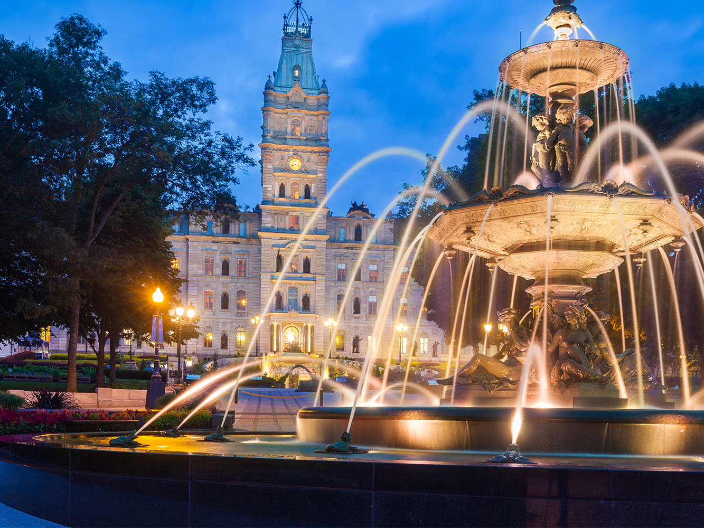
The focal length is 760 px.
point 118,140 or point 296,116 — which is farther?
point 296,116

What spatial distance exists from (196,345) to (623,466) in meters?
75.6

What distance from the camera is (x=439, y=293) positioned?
31.1m

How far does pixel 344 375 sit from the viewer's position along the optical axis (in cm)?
5159

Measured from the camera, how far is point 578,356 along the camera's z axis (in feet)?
31.5

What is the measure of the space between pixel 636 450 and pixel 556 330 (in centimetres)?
294

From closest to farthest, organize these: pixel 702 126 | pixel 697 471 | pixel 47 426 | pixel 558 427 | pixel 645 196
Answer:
1. pixel 697 471
2. pixel 558 427
3. pixel 645 196
4. pixel 47 426
5. pixel 702 126

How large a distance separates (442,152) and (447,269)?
751 inches

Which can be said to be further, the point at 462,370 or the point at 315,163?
the point at 315,163

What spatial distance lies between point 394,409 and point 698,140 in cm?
2038

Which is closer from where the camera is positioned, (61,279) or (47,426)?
(47,426)

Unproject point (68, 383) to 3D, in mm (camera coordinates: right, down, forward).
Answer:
(-9908, 4169, 26415)

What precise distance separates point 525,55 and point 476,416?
5546 mm

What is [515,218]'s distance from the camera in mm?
9722

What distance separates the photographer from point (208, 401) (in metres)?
19.6

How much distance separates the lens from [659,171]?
23.8 meters

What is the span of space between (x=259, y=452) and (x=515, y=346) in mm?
4124

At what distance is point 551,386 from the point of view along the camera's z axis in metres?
9.63

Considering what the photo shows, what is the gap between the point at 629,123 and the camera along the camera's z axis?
21.7 m

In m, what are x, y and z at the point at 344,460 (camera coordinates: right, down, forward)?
(-0.05, 1.45, 5.57)

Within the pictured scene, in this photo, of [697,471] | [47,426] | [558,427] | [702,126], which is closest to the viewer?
[697,471]

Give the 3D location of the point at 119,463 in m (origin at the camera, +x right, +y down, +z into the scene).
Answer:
(-1.95, 1.67, 6.33)

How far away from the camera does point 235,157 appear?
33300mm
